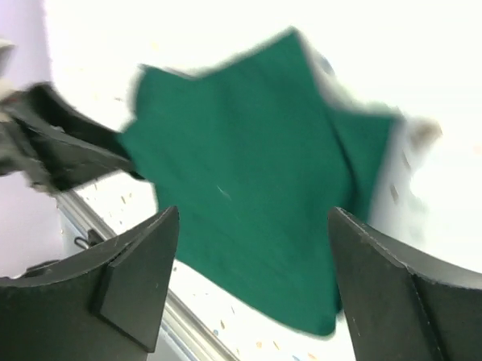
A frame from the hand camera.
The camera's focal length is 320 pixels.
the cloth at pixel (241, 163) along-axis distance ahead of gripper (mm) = 105
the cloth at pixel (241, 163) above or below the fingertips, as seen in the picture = above
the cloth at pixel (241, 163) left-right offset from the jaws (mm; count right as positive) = -11
